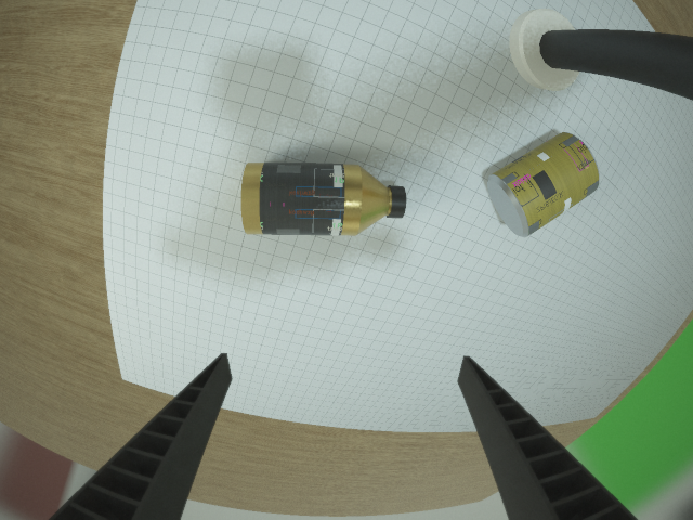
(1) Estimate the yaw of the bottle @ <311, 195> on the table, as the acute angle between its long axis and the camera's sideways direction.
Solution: Approximately 4°.
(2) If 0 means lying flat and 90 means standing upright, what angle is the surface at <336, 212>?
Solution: Approximately 1°.
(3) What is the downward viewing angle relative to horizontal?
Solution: Approximately 57°.
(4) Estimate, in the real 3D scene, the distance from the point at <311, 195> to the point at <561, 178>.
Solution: Approximately 23.3 cm.
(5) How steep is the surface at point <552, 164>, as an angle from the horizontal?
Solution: Approximately 55°.
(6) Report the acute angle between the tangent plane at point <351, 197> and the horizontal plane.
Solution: Approximately 25°.
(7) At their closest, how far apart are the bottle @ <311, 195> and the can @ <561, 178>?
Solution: Approximately 9.3 cm.
